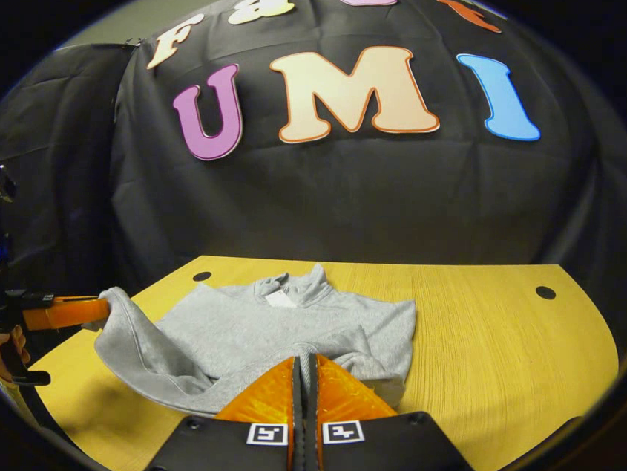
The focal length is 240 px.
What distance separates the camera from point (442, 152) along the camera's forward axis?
44.8 cm

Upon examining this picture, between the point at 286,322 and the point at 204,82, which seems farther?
the point at 204,82

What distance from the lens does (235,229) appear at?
67.4 centimetres

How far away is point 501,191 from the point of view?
0.426 m

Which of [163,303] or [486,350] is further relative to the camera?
[163,303]

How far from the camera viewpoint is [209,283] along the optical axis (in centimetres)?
57.7

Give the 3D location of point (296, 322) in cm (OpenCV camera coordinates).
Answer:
(-2.8, 16.1, 37.0)

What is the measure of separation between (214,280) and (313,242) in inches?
11.43

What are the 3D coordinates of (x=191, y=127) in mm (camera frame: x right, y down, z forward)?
(-362, -381, 586)

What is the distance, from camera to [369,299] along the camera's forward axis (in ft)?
1.365

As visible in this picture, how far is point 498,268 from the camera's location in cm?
46.5

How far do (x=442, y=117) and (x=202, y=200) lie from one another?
70.7cm

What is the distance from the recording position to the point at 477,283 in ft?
1.388

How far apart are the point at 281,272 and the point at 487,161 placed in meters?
0.601

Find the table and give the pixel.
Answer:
[498, 350]

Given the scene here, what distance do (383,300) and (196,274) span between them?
1.738 feet

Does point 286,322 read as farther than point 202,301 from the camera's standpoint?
No

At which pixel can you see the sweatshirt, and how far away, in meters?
(260, 327), 0.359 meters

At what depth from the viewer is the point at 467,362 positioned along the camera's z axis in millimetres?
229
